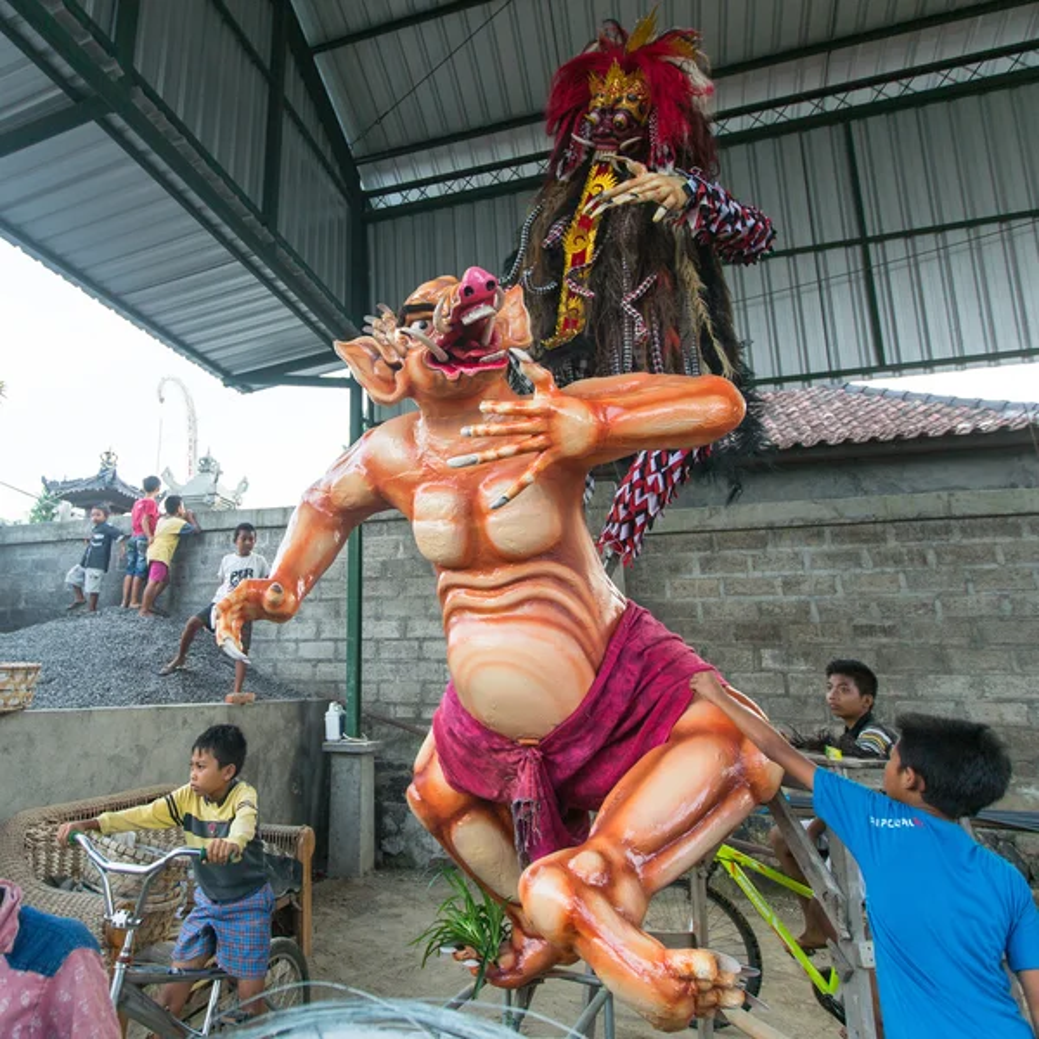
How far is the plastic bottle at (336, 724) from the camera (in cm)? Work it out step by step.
Endpoints: (334, 701), (334, 741)
Actual size ≈ 31.7 cm
Size in the image = 741 − 701 = 40 px
Focal length ≈ 730 px
Depth = focal length × actual size / size in the image = 730 × 31.7 / 40 = 578.5 cm
